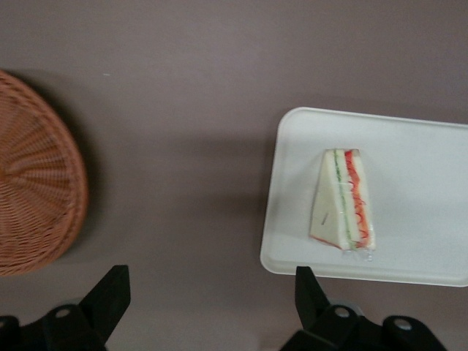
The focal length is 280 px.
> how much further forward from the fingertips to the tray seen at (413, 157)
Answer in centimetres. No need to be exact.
26
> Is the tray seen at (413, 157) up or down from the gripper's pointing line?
up
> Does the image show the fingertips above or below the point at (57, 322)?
Above.
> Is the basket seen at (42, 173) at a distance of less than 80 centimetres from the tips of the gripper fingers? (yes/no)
Yes.
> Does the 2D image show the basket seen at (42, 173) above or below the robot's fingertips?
Above.
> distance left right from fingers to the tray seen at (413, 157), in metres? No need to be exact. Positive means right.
0.28
